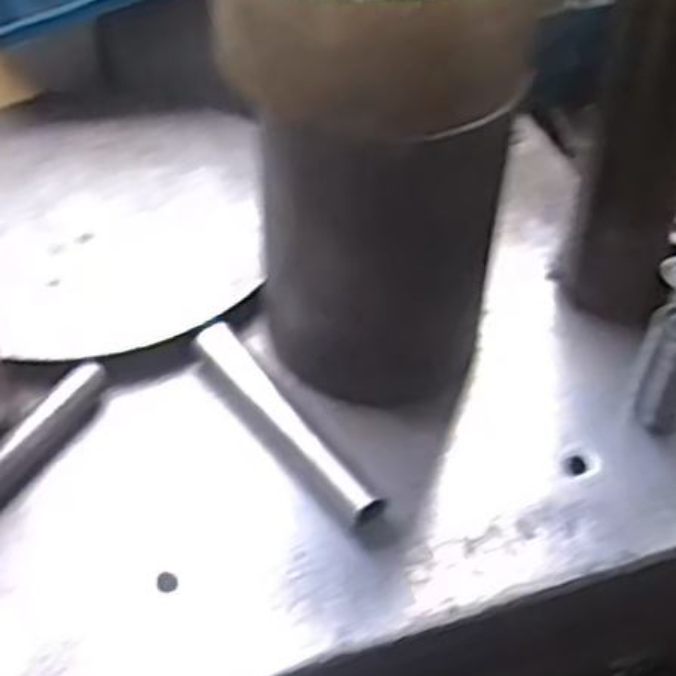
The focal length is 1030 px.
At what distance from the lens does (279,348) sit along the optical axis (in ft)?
2.00

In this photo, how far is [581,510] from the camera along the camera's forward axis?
54.0 cm

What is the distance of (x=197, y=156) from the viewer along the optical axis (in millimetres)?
701

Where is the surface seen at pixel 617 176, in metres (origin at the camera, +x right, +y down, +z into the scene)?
(0.159, -0.092, 0.583)

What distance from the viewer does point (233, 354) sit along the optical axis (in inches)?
22.97

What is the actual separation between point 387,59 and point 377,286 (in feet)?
0.48

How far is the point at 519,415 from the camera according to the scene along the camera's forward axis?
2.372 ft

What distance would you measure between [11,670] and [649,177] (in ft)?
1.37

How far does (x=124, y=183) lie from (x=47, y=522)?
0.25 metres

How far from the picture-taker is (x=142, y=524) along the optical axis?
21.23 inches

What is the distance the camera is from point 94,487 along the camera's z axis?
55.8cm

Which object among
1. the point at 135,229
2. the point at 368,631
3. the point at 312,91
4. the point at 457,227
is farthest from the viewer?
the point at 135,229

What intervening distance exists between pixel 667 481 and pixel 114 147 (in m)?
0.43

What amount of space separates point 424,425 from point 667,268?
18.5cm

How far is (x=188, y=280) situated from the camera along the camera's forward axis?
629mm

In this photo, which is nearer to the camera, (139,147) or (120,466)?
(120,466)

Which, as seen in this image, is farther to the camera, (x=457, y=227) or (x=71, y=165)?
(x=71, y=165)

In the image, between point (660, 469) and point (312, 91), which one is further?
point (660, 469)

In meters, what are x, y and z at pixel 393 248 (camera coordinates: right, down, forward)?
(0.029, -0.046, 0.530)

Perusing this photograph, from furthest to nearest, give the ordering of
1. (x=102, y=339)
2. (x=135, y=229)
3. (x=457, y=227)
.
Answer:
(x=135, y=229) > (x=102, y=339) > (x=457, y=227)

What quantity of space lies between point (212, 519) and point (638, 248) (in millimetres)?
293

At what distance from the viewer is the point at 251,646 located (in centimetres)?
48.7

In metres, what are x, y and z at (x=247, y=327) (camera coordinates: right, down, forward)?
(-0.054, -0.006, 0.617)
